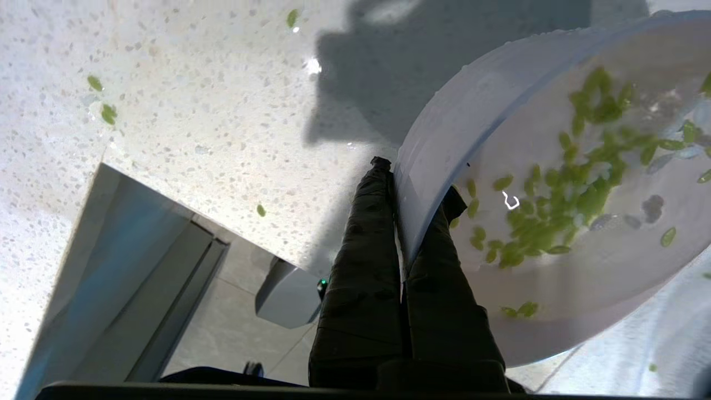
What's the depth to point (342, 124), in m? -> 0.199
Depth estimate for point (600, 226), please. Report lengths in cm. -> 14.9
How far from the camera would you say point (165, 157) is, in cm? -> 20.7
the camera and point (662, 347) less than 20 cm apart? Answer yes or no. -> No
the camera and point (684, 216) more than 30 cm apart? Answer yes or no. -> No
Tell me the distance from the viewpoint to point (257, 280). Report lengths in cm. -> 140.7
